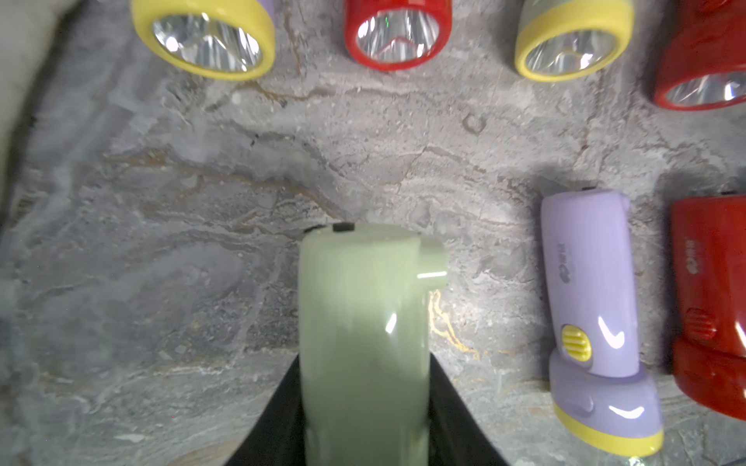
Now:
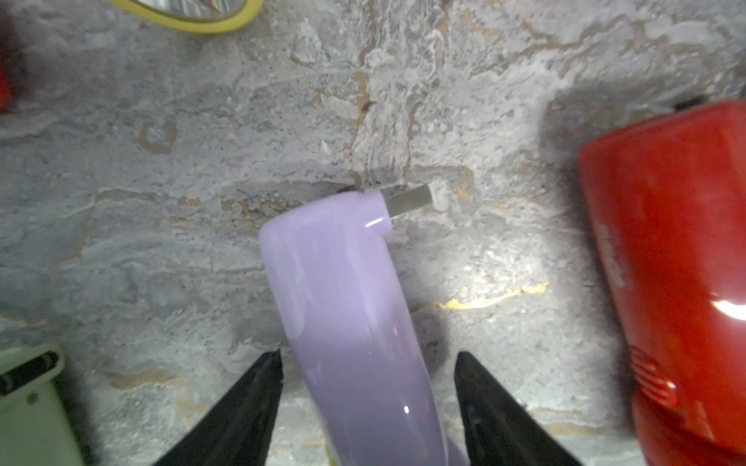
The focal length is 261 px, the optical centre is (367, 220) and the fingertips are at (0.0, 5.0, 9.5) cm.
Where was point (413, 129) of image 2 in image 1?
[602, 167]
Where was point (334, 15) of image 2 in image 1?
[581, 93]
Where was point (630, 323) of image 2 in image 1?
[694, 294]
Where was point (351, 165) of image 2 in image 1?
[570, 177]
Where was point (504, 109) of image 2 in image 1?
[642, 171]
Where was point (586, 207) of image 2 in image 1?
[672, 233]
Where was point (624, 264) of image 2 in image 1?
[700, 260]
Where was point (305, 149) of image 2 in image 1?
[549, 159]
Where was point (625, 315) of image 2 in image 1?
[691, 290]
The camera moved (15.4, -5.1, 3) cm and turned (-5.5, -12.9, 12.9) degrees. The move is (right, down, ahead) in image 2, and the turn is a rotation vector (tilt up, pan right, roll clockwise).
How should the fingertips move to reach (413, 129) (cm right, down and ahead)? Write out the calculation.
In image 1: (602, 167)
Lens distortion: small
With the camera's turn undone = (602, 167) rotated by (5.5, 12.9, -12.9) degrees = (723, 43)
Disparity in x = 723 - 413 = 310 px
Pixels from centre = 723 - 367 = 356 px
Depth = (focal length · move right - pixels from centre · move ahead) / disparity = (261 · 15.4 - 356 · 3) / 310 = (4019.4 - 1068) / 310 = 2951.4 / 310 = 9.5 cm
Right of the camera ≈ 1.7 cm
Down from the camera ≈ -3.1 cm
Offset = (right, down, depth) - fingertips = (1.7, -3.1, 9.5) - (0.0, 5.0, 9.5) = (1.7, -8.1, 0.0) cm
Would closing now pinch that exact spot? no
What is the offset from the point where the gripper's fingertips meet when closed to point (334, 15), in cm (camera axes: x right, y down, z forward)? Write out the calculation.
In image 1: (581, 93)
Lens distortion: small
With the camera's turn undone = (581, 93) rotated by (5.5, 12.9, -12.9) degrees = (673, -47)
Disparity in x = 673 - 334 = 339 px
Pixels from centre = 673 - 367 = 306 px
Depth = (focal length · move right - pixels from centre · move ahead) / disparity = (261 · 15.4 - 306 · 3) / 339 = (4019.4 - 918) / 339 = 3101.4 / 339 = 9.1 cm
Right of the camera ≈ -1.2 cm
Down from the camera ≈ -6.7 cm
Offset = (right, down, depth) - fingertips = (-1.2, -6.7, 9.1) - (0.0, 5.0, 9.5) = (-1.2, -11.7, -0.4) cm
Would closing now pinch that exact spot? no
